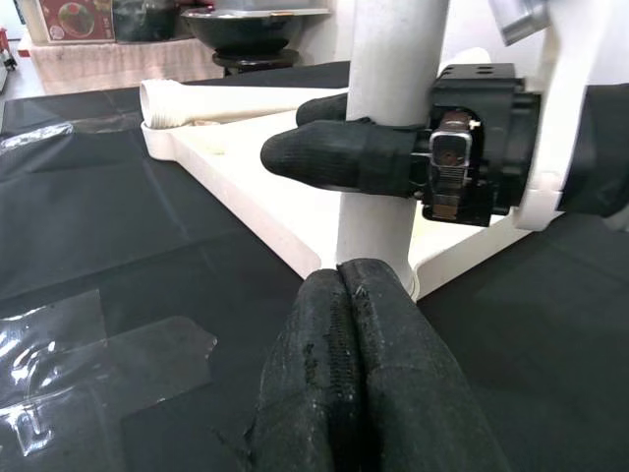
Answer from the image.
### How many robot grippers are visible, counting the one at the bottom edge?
There are two grippers, one at the bottom edge and one coming in from the right.

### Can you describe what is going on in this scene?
A robot arm with black-covered fingers reaches in from the right beside an upright white post, while another pair of black fingers points toward the post from the bottom of the view. The post is joined to a white frame-like object with a pale panel, lying on a table covered in black material. Bowls and other household items sit on a pinkish cloth in the background.

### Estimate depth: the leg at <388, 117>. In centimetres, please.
14.4

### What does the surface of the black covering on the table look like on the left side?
It is smooth with some creases, and it has shiny, wrinkled patches of clear tape on it.

